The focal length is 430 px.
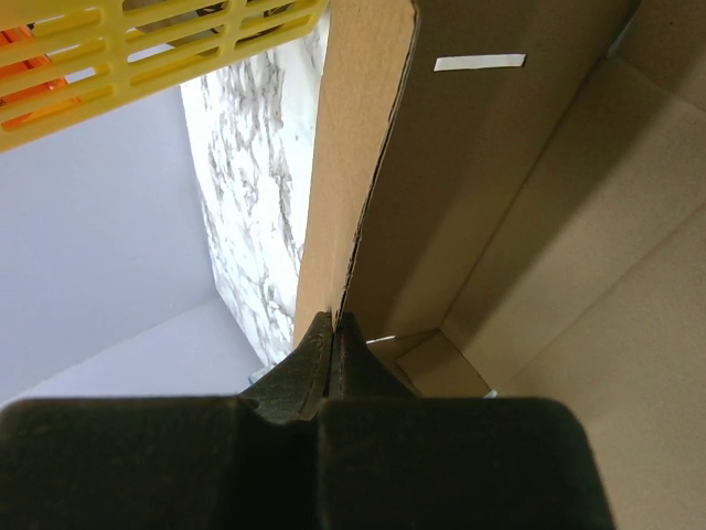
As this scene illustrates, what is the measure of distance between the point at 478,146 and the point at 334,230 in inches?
2.15

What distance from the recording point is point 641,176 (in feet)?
0.453

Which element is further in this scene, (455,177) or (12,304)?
(12,304)

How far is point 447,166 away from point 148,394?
808 mm

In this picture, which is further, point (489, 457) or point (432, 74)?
point (432, 74)

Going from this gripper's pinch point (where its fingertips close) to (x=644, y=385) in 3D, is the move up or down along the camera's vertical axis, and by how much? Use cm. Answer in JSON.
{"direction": "down", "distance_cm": 2.7}

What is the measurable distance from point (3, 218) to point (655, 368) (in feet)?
2.086

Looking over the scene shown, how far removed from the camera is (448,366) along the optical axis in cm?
25.6

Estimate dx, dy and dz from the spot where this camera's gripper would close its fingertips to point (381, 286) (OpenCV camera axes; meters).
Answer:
(0.017, -0.011, 0.043)

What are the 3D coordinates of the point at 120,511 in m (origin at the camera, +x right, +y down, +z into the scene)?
(-0.016, 0.017, 0.029)

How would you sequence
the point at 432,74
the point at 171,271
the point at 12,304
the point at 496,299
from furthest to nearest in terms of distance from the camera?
the point at 171,271 → the point at 12,304 → the point at 496,299 → the point at 432,74

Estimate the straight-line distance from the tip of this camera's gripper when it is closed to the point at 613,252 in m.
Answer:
0.104

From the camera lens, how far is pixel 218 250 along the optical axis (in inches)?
28.07

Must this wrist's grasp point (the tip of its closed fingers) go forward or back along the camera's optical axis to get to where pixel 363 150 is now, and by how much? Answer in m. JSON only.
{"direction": "back", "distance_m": 0.031}

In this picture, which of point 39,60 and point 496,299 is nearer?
point 39,60

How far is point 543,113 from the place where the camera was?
143 mm

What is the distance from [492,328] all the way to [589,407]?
5.8 cm

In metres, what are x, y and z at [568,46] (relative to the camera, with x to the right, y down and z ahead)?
(0.061, -0.063, 0.122)

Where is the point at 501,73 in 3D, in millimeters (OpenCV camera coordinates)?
(40, -54, 120)

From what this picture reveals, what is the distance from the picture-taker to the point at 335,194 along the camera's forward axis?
13.9cm

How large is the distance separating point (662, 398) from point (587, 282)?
5.2 centimetres

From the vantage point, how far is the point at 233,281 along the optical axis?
72.3cm

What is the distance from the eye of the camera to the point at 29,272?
0.580 meters

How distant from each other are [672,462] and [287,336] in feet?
1.540

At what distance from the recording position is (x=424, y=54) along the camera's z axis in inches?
4.02

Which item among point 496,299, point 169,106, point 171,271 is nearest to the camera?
point 496,299

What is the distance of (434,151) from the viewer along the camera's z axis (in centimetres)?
13.5
